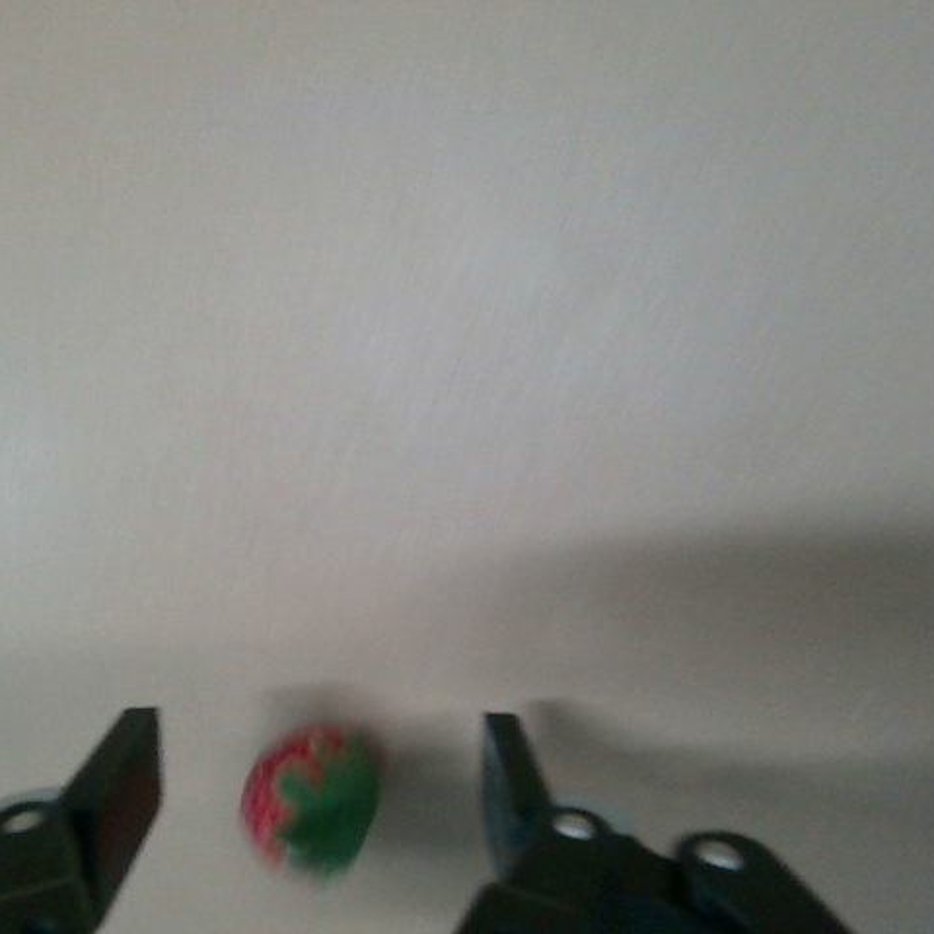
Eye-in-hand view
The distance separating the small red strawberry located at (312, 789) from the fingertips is 0.010m.
